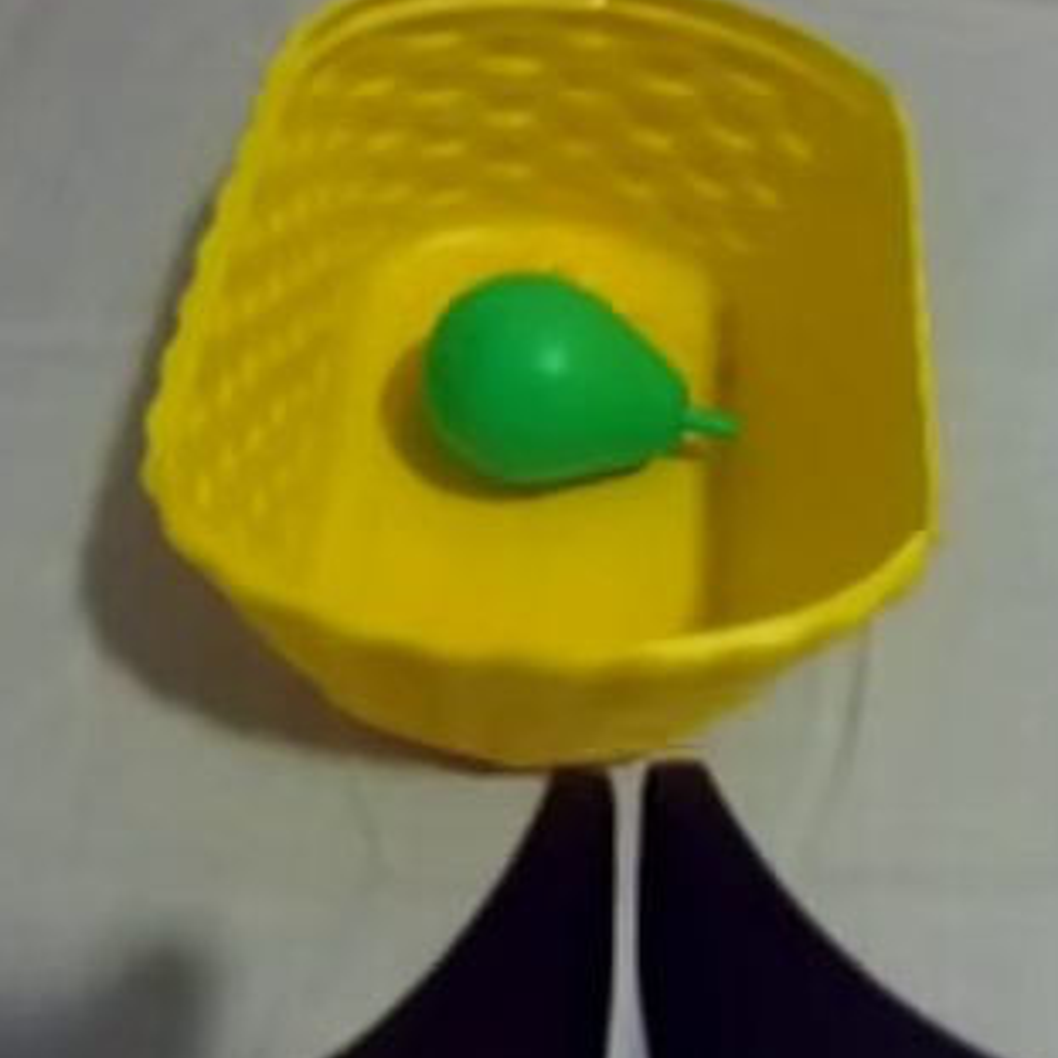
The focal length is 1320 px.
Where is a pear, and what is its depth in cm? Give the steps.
Position in the image: (552, 382)
Opposite edges: (450, 304), (624, 471)
Size in the image = √((624 − 450)² + (471 − 304)²) = 241 px
Physical size ≈ 7.7 cm
Distance = focal length × physical size ÷ size in the image = 1320 × 7.7 ÷ 241 = 42.2 cm
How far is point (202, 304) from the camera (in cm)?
32.3
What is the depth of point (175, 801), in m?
0.373
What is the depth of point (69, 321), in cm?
44.6
